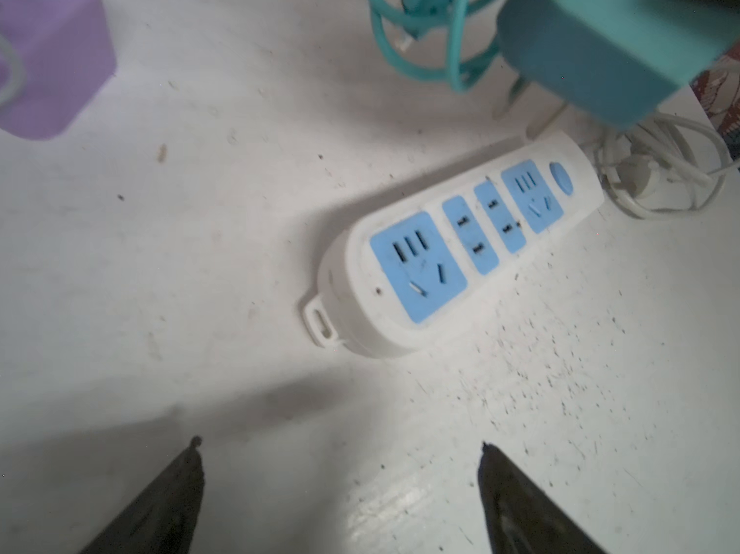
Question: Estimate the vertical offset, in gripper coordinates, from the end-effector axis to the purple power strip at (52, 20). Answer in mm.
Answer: 106 mm up.

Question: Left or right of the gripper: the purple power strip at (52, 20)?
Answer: Left.

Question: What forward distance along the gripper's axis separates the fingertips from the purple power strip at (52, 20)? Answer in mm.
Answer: About 54 mm.

